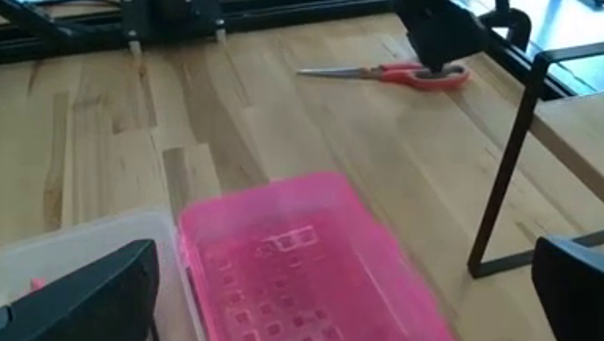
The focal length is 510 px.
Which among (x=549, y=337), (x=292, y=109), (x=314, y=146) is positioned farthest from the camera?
(x=292, y=109)

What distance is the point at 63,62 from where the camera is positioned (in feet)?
2.018

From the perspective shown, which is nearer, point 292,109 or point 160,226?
point 160,226

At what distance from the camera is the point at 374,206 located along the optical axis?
43.6 cm

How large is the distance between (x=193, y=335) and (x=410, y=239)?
18.3 cm

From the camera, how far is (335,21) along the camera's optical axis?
71.5 cm

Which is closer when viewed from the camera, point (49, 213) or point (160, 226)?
point (160, 226)

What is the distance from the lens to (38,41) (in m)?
0.622

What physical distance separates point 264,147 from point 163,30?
0.813ft

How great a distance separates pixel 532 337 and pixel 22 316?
13.63 inches

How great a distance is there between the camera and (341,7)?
28.17 inches

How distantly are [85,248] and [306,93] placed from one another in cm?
29.5

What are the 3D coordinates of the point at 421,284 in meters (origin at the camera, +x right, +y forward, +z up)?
(0.088, 0.372, -0.084)

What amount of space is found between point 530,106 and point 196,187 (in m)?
0.282

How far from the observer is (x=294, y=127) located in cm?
52.1

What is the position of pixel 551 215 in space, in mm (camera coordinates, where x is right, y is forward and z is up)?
(210, 428, -38)

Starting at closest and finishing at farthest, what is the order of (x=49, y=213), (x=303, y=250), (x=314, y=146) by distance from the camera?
(x=303, y=250) < (x=49, y=213) < (x=314, y=146)

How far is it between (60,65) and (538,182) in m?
0.546

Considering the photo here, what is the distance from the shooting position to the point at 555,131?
0.271m

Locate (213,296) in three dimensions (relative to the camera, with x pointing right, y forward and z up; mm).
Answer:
(-62, 359, -89)

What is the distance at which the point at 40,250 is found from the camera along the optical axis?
35.5 centimetres

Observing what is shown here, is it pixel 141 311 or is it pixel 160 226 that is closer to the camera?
pixel 141 311

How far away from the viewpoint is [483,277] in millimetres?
379
